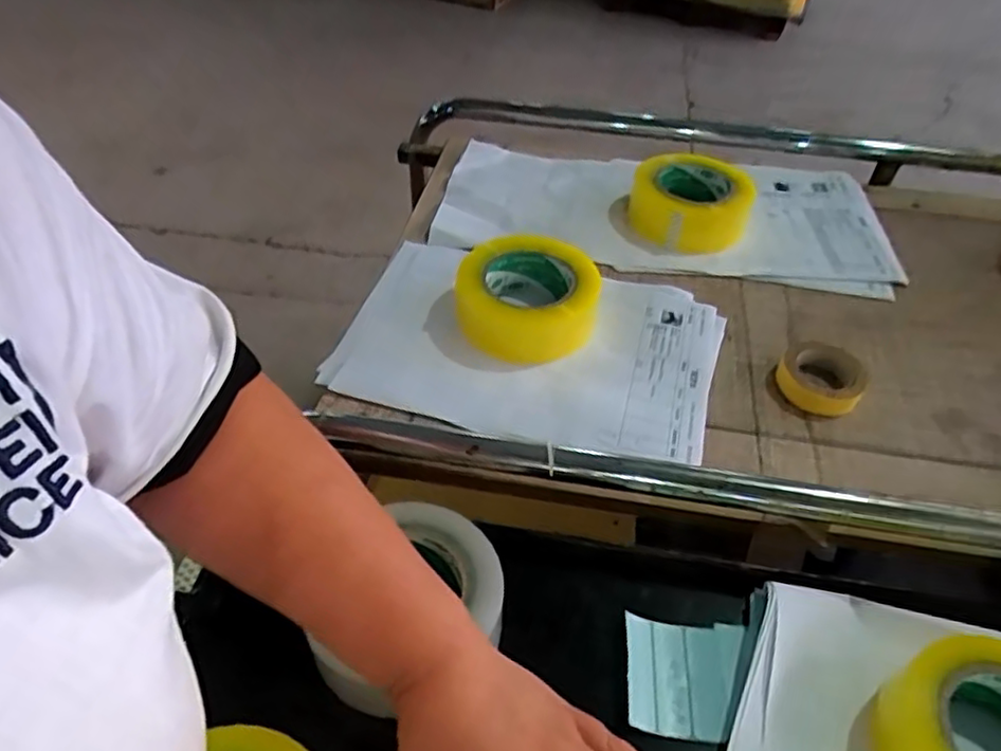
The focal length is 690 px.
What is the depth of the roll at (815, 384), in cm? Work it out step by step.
Opposite edges: (774, 379), (868, 379)
Real span ≈ 8.0 cm
Span in pixels = 868 − 774 = 94 px
Depth = focal length × real span ÷ span in pixels = 690 × 8.0 ÷ 94 = 58.7 cm
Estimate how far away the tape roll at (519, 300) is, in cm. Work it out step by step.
Opposite edges: (453, 293), (600, 293)
Real span ≈ 13.4 cm
Span in pixels = 600 − 453 = 147 px
Depth = focal length × real span ÷ span in pixels = 690 × 13.4 ÷ 147 = 62.9 cm
